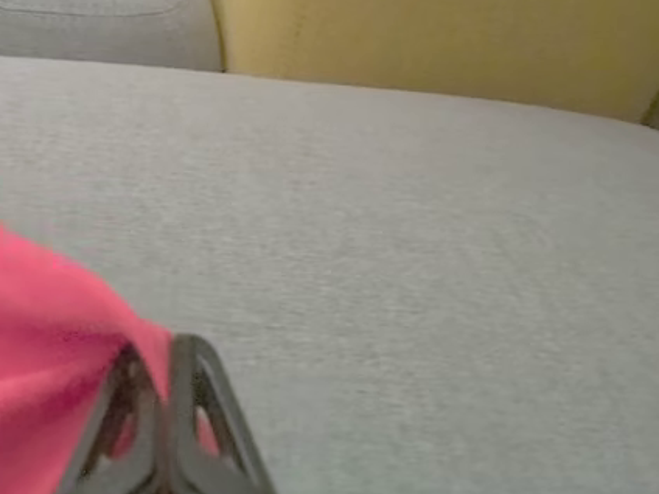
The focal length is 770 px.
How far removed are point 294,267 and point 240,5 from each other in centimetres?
31.9

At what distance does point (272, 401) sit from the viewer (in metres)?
0.231

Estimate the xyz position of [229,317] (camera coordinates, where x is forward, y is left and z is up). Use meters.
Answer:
(0.249, 0.032, -0.023)

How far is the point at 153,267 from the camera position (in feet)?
0.840

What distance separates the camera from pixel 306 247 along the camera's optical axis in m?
0.291

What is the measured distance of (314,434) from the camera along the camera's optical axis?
228mm

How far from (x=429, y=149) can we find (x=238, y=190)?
0.111 meters

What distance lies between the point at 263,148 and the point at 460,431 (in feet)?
0.484

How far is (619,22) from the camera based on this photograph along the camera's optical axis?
525 millimetres

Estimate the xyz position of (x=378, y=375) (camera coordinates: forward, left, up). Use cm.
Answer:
(25.3, -1.5, -4.0)

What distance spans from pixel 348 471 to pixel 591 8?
1.276 feet

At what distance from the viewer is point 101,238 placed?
259 millimetres

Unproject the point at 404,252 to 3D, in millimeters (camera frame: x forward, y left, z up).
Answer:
(306, -27, -2)

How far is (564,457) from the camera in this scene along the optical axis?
25.4cm

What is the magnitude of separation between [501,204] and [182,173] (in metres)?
0.141

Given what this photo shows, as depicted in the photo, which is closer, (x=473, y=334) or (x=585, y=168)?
(x=473, y=334)

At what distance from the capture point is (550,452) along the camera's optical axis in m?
0.254

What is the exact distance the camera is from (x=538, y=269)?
0.326m

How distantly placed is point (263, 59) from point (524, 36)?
0.537 feet
